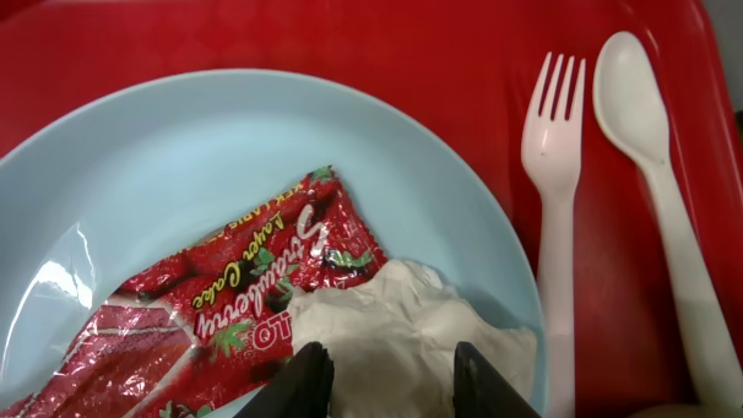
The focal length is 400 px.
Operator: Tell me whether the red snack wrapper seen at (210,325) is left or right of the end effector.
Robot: left
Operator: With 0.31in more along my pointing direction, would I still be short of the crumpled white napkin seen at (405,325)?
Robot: yes
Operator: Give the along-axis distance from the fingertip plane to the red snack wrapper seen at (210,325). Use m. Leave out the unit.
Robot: 0.021
